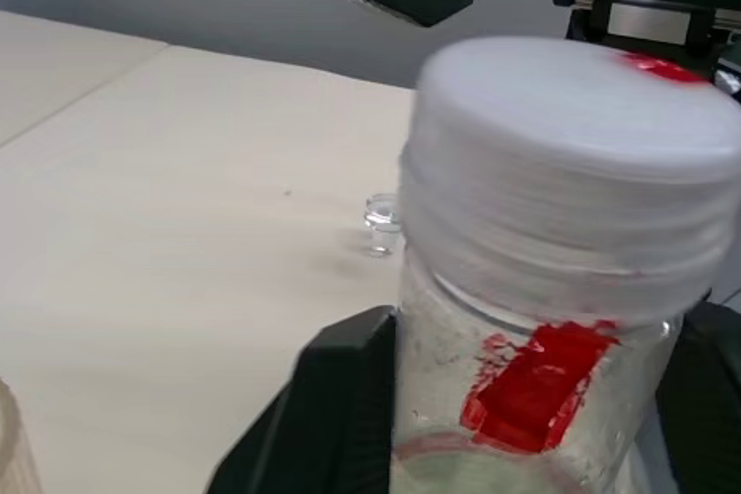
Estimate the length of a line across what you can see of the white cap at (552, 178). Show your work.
Actual size ≈ 3.7 cm
Edge pixels: (408, 146), (734, 219)
Size in the image = √((734 - 408)² + (219 - 146)²) = 334 px
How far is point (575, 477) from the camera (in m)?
0.092
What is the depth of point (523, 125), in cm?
6.3
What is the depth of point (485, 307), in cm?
6.9
